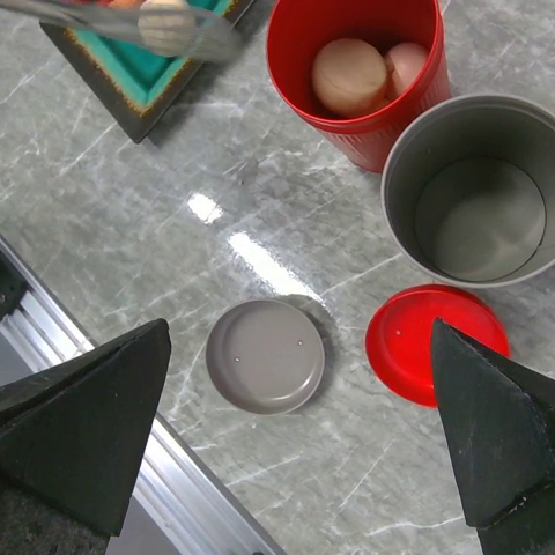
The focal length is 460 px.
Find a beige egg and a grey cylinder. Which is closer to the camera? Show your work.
Beige egg: at (348, 68), depth ~ 33.1 cm
Grey cylinder: at (487, 179), depth ~ 37.7 cm
Comparison: 33.1 < 37.7
Closer: beige egg
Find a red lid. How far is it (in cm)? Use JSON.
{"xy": [398, 334], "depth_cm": 38.9}
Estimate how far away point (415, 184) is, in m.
0.36
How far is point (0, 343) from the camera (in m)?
0.58
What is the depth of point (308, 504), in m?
0.44
